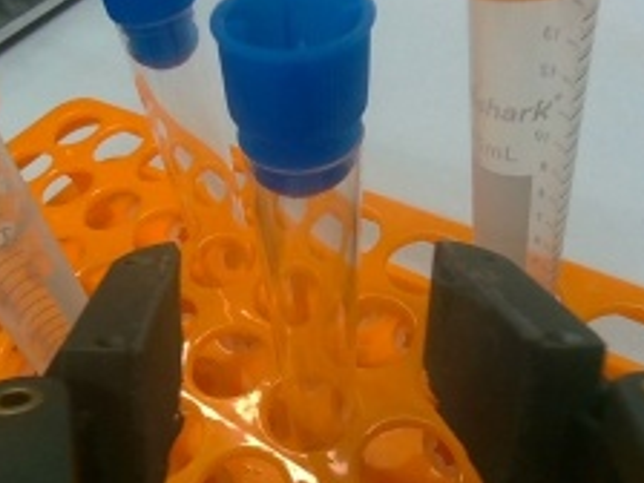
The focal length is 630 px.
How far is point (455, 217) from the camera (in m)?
0.217
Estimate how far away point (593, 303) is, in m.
0.129
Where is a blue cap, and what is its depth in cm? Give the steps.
Position in the image: (294, 21)
Endpoints: (225, 86), (366, 86)
Size in the image = 366 - 225 = 141 px
Physical size ≈ 1.5 cm
Depth = focal length × physical size / size in the image = 630 × 1.5 / 141 = 6.7 cm
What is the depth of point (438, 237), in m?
0.150
